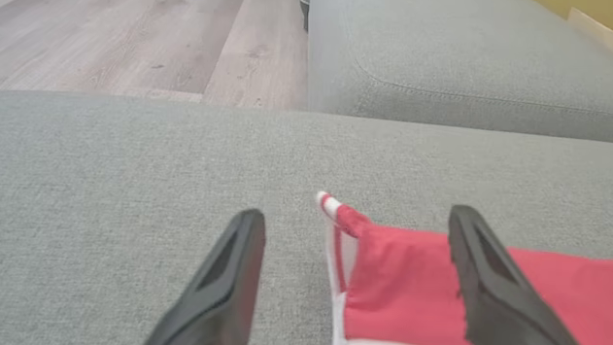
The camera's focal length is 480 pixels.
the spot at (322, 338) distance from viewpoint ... 21 cm
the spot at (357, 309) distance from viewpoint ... 21 cm
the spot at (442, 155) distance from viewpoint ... 37 cm
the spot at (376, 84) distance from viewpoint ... 62 cm
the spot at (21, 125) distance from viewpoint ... 36 cm
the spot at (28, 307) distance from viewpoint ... 22 cm
